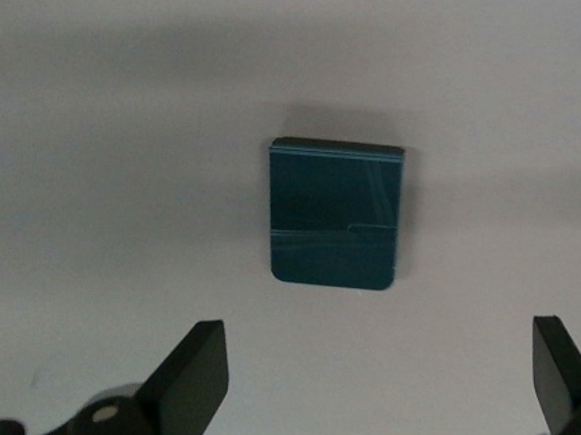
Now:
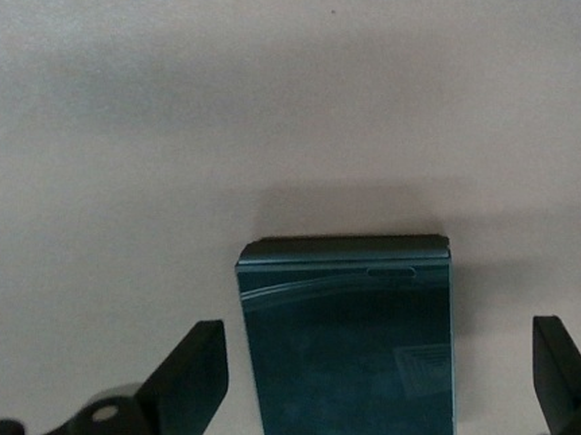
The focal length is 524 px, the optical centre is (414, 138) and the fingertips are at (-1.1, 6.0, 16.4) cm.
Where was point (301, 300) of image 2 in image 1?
[306, 176]
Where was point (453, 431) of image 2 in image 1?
[392, 278]
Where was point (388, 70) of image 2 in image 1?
[381, 39]
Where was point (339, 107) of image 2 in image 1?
[345, 58]
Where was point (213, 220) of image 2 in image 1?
[254, 121]
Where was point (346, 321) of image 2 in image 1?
[333, 193]
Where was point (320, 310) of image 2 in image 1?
[318, 184]
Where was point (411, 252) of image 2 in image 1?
[380, 154]
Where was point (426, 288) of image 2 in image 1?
[386, 176]
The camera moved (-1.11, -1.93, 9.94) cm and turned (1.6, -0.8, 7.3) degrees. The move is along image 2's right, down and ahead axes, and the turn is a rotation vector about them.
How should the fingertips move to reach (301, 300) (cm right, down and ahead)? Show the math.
Same point in image 1: (306, 176)
Lens distortion: small
Without the rotation = (306, 176) rotated by (-1.6, 0.8, -7.3) degrees = (320, 204)
Shift in y = 204 − 300 = -96 px
Pixels from centre = 204 − 138 = 66 px
Depth = (focal length × move down − pixels from centre × move ahead) / shift = (524 × (-1.93) − 66 × 9.94) / (-96) = (-1011.32 − 656.04) / (-96) = -1667.36 / (-96) = 17.4 cm
Right of the camera = (x − centre x) × depth / focal length = (301 − 414) × 17.4 / 524 = -3.8 cm
Down from the camera = (y − centre y) × depth / focal length = (300 − 138) × 17.4 / 524 = 5.4 cm
Offset = (right, down, depth) − fingertips = (-3.8, 5.4, 17.4) − (-1.1, 6.0, 16.4) = (-2.7, -0.6, 1.0) cm
Would closing now pinch that exact spot? maybe
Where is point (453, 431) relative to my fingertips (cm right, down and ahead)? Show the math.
Same point in image 1: (392, 278)
Lens distortion: small
Without the rotation = (392, 278) rotated by (-1.6, 0.8, -7.3) degrees = (418, 295)
Shift in y = 295 − 431 = -136 px
Pixels from centre = 295 − 138 = 157 px
Depth = (focal length × move down − pixels from centre × move ahead) / shift = (524 × (-1.93) − 157 × 9.94) / (-136) = (-1011.32 − 1560.58) / (-136) = -2571.9 / (-136) = 18.9 cm
Right of the camera = (x − centre x) × depth / focal length = (453 − 414) × 18.9 / 524 = 1.4 cm
Down from the camera = (y − centre y) × depth / focal length = (431 − 138) × 18.9 / 524 = 10.6 cm
Offset = (right, down, depth) − fingertips = (1.4, 10.6, 18.9) − (-1.1, 6.0, 16.4) = (2.5, 4.6, 2.5) cm
Would closing now pinch that exact spot? no
